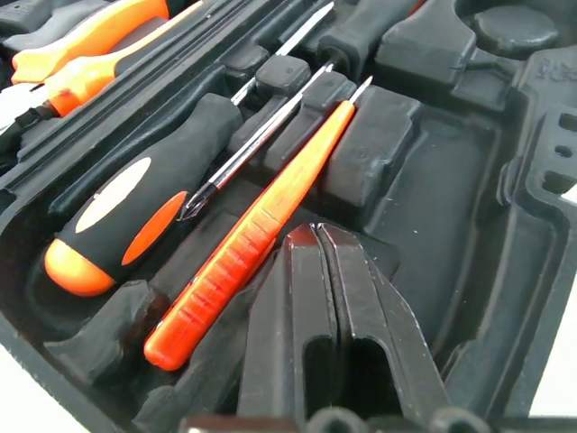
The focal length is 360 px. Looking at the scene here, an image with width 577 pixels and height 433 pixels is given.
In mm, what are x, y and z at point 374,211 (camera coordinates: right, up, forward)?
(29, 2, 121)

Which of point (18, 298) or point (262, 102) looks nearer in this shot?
point (18, 298)

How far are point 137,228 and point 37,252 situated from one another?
33 millimetres

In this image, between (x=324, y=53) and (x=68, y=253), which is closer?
(x=68, y=253)

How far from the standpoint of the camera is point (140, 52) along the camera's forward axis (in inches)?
5.76

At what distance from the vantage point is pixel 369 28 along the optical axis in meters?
0.152

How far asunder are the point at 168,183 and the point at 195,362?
57 mm

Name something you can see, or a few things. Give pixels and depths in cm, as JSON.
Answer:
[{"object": "small orange screwdriver", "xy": [252, 235], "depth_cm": 10.0}, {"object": "orange-and-black handle", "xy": [118, 216], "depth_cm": 10.6}]

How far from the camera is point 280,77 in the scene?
13.9cm

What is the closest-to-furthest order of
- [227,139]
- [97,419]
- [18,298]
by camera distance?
[97,419] < [18,298] < [227,139]

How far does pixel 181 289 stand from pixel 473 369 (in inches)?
3.05

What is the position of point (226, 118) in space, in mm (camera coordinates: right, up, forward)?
(-22, 36, 130)

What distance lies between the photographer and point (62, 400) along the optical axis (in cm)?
7.8

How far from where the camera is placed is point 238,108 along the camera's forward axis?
0.132 meters

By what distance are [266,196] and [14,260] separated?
0.248 ft

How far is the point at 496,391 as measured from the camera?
0.253ft

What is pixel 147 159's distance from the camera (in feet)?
0.383

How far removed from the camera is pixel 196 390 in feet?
0.262
